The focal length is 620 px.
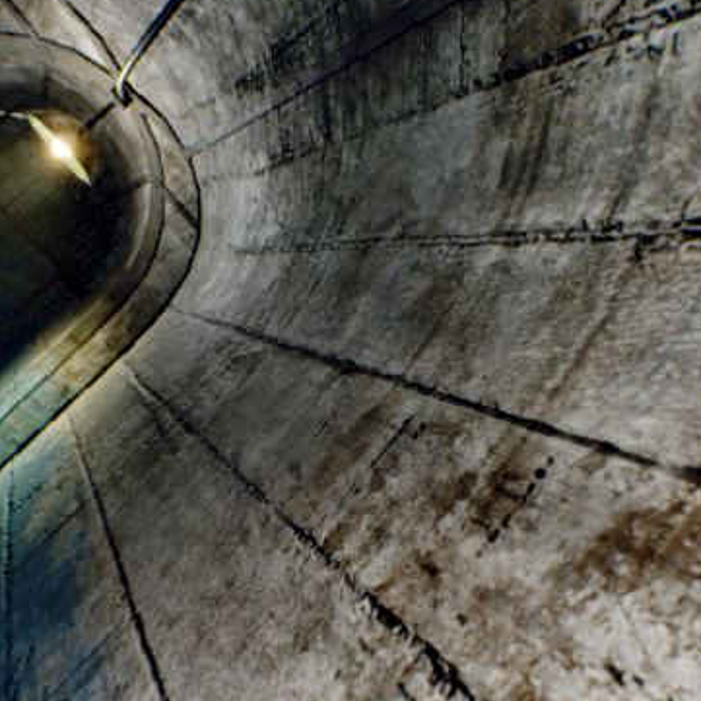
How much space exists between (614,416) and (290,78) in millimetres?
1794

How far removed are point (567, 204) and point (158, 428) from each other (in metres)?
1.33

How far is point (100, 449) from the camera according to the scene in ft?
6.83

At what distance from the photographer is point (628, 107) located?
1033 millimetres

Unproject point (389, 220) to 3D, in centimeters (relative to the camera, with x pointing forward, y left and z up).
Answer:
(160, -9, 31)

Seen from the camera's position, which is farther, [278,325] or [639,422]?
[278,325]

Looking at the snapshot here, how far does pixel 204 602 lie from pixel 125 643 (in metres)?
0.20

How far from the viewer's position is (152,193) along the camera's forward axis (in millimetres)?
4479

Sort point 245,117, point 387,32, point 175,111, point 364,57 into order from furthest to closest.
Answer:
point 175,111
point 245,117
point 364,57
point 387,32

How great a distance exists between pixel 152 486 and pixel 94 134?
4495 mm

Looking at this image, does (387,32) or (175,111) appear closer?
(387,32)

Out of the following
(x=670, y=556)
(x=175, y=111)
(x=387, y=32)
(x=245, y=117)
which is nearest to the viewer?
(x=670, y=556)

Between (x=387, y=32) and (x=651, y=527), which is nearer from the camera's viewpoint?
(x=651, y=527)

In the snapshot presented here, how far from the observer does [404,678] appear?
0.69 m

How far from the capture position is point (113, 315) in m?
4.70

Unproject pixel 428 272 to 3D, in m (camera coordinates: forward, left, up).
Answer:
(1.35, -0.16, 0.15)

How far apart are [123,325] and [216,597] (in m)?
4.03

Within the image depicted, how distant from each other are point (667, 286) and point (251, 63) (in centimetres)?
198

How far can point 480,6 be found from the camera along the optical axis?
1360 mm

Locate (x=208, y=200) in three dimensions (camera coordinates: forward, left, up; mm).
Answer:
(3200, 706, 712)

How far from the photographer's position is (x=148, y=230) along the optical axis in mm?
4643

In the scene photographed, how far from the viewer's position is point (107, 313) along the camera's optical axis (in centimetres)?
469
